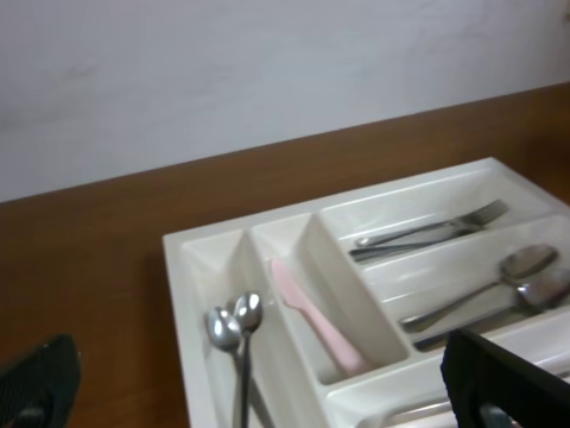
1. In which lateral direction, left or right, does the shiny spoon near (532, 257) sit relative to the gripper? Answer in a sentence.
To grasp the shiny spoon near (532, 257), the jaws have to slide right.
2. How much should the hand move in the plane normal to the approach direction to point right at the pale pink plastic knife near (353, 364)? Answer in a sentence.
Pointing the fingers straight at the pale pink plastic knife near (353, 364) calls for a shift of 79 mm to the right and 194 mm down.
3. 400 mm forward along the gripper axis — would that still leave it short of the pale pink plastic knife near (353, 364)? Write 1 for yes and 0 for no.
0
4. The shiny spoon near (532, 257): still ahead of the fingertips after they advance 200 mm in the direction they face? Write 1 for yes and 0 for no.
1
